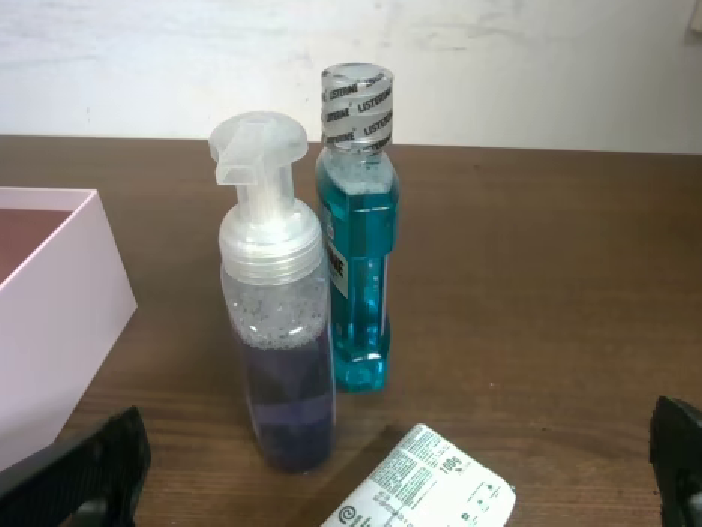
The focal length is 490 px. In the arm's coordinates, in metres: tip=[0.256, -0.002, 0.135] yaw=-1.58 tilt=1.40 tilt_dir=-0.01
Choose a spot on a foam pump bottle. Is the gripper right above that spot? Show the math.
Foam pump bottle: at (272, 248)
Where the gripper would land: below the picture
Gap right in the picture ≈ -0.040 m
Gap up in the picture ≈ 0.092 m
Picture right, in the arm's axes = (cos(yaw), sin(yaw)) = (cos(-1.58), sin(-1.58)) = (-0.009, -1.000)
Picture up, in the arm's axes = (-sin(yaw), cos(yaw)) = (1.000, -0.009)
Move = gap right × picture right + gap up × picture up = -0.040 × (-0.009, -1.000) + 0.092 × (1.000, -0.009) = (0.092, 0.039) m
Goal = tip + move = (0.256, -0.002) + (0.092, 0.039) = (0.348, 0.037) m
Distance to move = √(0.092² + 0.039²) = 0.100 m
Lined up (within 0.02 m)? 0.100 ≥ 0.02, so no
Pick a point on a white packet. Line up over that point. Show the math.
White packet: at (429, 488)
Where the gripper would land: below the picture
Gap right in the picture ≈ 0.024 m
Gap up in the picture ≈ 0.056 m
Picture right, in the arm's axes = (cos(yaw), sin(yaw)) = (cos(-1.58), sin(-1.58)) = (-0.009, -1.000)
Picture up, in the arm's axes = (-sin(yaw), cos(yaw)) = (1.000, -0.009)
Move = gap right × picture right + gap up × picture up = 0.024 × (-0.009, -1.000) + 0.056 × (1.000, -0.009) = (0.056, -0.025) m
Goal = tip + move = (0.256, -0.002) + (0.056, -0.025) = (0.312, -0.027) m
Distance to move = √(0.056² + (-0.025)²) = 0.061 m
Lined up before moving (within 0.02 m)? 0.061 ≥ 0.02, so no
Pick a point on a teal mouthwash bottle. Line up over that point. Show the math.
Teal mouthwash bottle: at (356, 168)
Where the gripper would land: below the picture
Gap right in the picture ≈ -0.011 m
Gap up in the picture ≈ 0.140 m
Picture right, in the arm's axes = (cos(yaw), sin(yaw)) = (cos(-1.58), sin(-1.58)) = (-0.009, -1.000)
Picture up, in the arm's axes = (-sin(yaw), cos(yaw)) = (1.000, -0.009)
Move = gap right × picture right + gap up × picture up = -0.011 × (-0.009, -1.000) + 0.140 × (1.000, -0.009) = (0.140, 0.010) m
Goal = tip + move = (0.256, -0.002) + (0.140, 0.010) = (0.396, 0.008) m
Distance to move = √(0.140² + 0.010²) = 0.140 m
Lined up before moving (within 0.02 m)? 0.140 ≥ 0.02, so no
